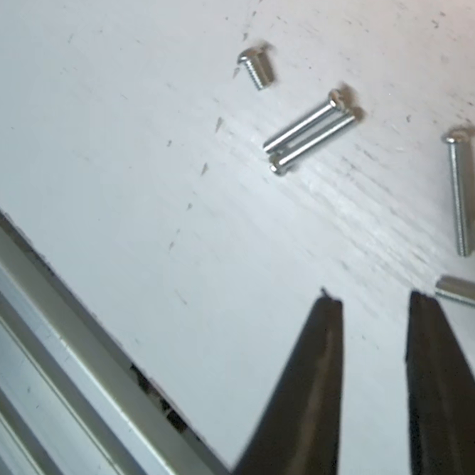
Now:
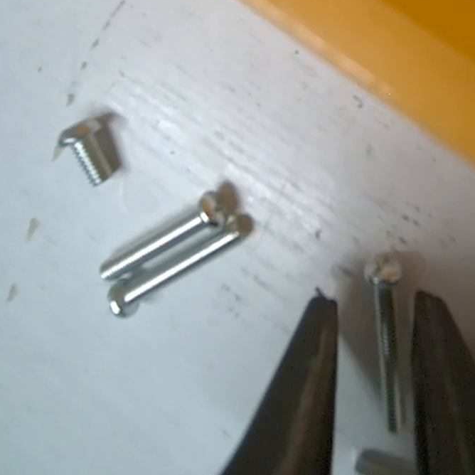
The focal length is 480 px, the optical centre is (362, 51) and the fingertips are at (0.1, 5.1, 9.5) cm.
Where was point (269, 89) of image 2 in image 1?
[374, 20]
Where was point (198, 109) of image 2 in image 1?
[327, 37]
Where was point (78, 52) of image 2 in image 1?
[251, 5]
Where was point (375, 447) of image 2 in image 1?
[451, 274]
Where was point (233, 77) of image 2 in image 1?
[350, 14]
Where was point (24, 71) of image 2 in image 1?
[216, 20]
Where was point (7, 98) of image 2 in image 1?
[205, 38]
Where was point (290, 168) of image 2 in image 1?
[388, 74]
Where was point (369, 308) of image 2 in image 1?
[444, 163]
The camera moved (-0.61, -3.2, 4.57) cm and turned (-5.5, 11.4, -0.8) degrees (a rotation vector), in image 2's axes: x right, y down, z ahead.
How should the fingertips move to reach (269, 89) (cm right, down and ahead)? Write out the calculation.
In image 1: (374, 20)
Lens distortion: small
With the camera's turn undone = (374, 20) rotated by (5.5, -11.4, 0.8) degrees = (278, -28)
Disparity in y = -28 - 89 = -117 px
Pixels from centre = -28 - 51 = -79 px
Depth = (focal length * move down - pixels from centre * move ahead) / disparity = (480 * (-3.2) - (-79) * 4.57) / (-117) = (-1536 - (-361.03)) / (-117) = -1174.97 / (-117) = 10.0 cm
Right of the camera = (x - centre x) * depth / focal length = (269 - 362) * 10.0 / 480 = -1.9 cm
Down from the camera = (y - centre y) * depth / focal length = (89 - 51) * 10.0 / 480 = 0.8 cm
From the fingertips = (right, down, depth) - fingertips = (-1.9, 0.8, 10.0) - (0.1, 5.1, 9.5) = (-2.0, -4.3, 0.5) cm
Would closing now pinch that exact spot? no
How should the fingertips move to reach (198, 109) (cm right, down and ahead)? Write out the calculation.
In image 1: (327, 37)
Lens distortion: small
With the camera's turn undone = (327, 37) rotated by (5.5, -11.4, 0.8) degrees = (228, -12)
Disparity in y = -12 - 109 = -121 px
Pixels from centre = -12 - 51 = -63 px
Depth = (focal length * move down - pixels from centre * move ahead) / disparity = (480 * (-3.2) - (-63) * 4.57) / (-121) = (-1536 - (-287.91)) / (-121) = -1248.09 / (-121) = 10.3 cm
Right of the camera = (x - centre x) * depth / focal length = (198 - 362) * 10.3 / 480 = -3.5 cm
Down from the camera = (y - centre y) * depth / focal length = (109 - 51) * 10.3 / 480 = 1.2 cm
From the fingertips = (right, down, depth) - fingertips = (-3.5, 1.2, 10.3) - (0.1, 5.1, 9.5) = (-3.6, -3.9, 0.8) cm
Would closing now pinch that exact spot? no
